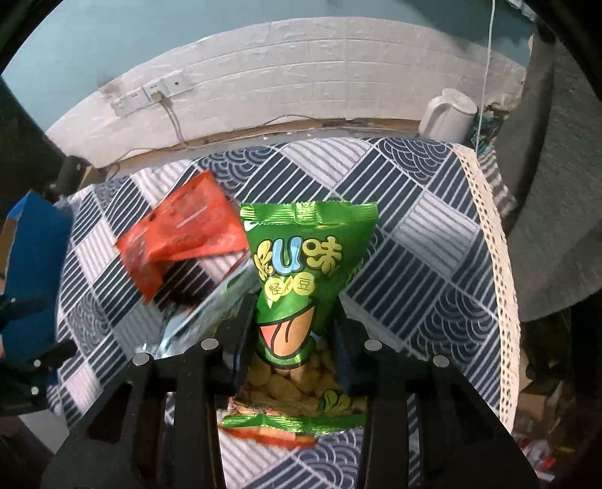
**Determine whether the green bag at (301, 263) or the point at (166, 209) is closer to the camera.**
The green bag at (301, 263)

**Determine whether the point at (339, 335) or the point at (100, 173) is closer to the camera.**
The point at (339, 335)

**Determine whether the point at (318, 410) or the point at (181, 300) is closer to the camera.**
The point at (318, 410)

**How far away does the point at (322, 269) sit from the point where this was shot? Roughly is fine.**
10 centimetres

